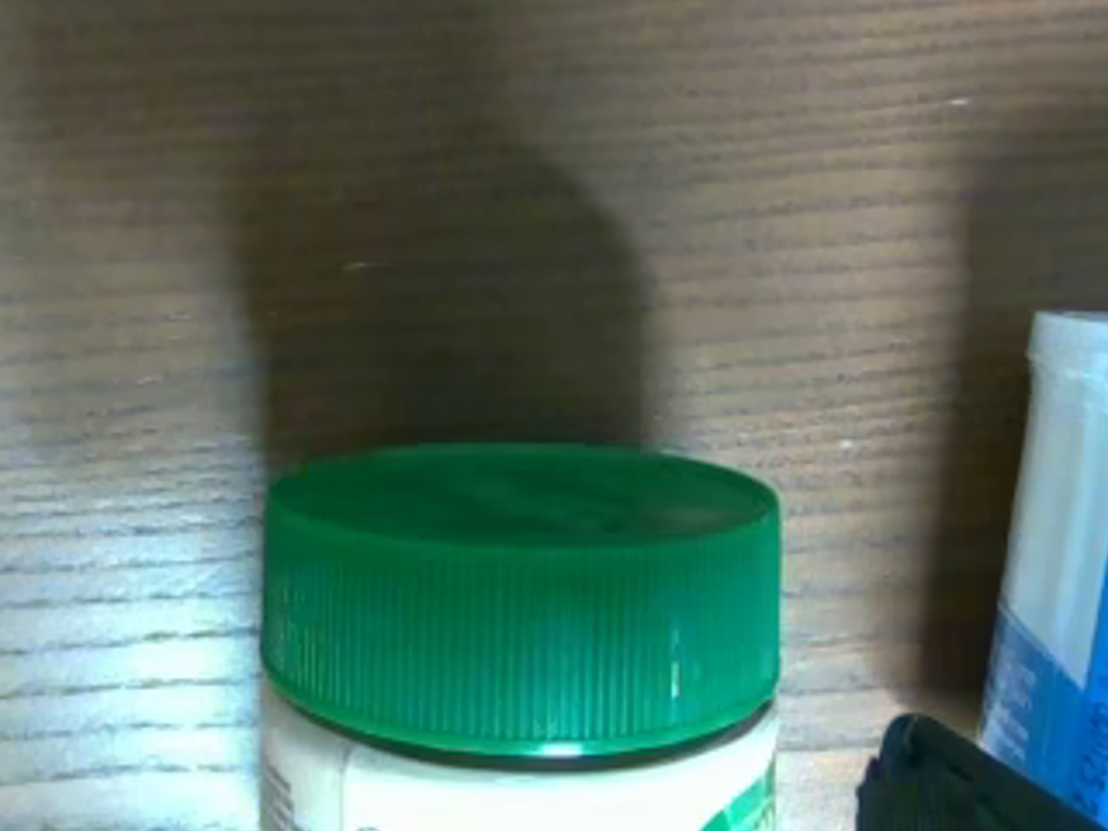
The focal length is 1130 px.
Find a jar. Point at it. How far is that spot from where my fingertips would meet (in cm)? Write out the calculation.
Where the fingertips would meet: pixel (415, 779), depth ≈ 9.5 cm
Jar: pixel (524, 590), depth ≈ 11.9 cm
Ahead = object depth - fingertip depth = 11.9 - 9.5 = 2.4 cm
Right of the fingertips ≈ 1.1 cm
Down from the fingertips ≈ -1.2 cm
Distance = √(ahead² + right² + down²) = √(2.4² + 1.1² + (-1.2)²) = 2.9 cm
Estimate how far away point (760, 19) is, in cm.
17.6
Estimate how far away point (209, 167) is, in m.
0.17
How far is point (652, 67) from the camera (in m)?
0.18
